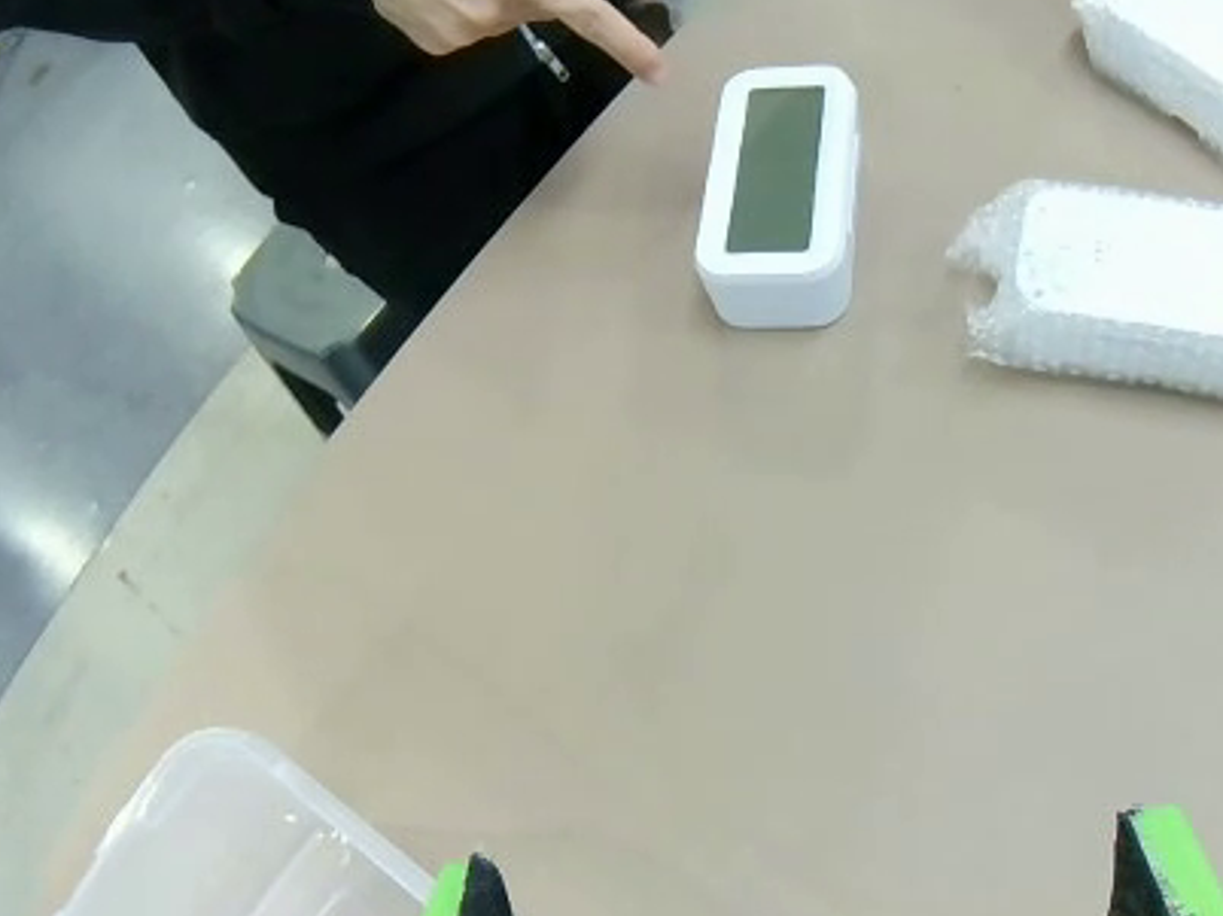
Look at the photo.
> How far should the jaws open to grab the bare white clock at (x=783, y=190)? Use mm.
About 73 mm.
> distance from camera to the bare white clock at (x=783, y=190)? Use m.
About 0.510 m.
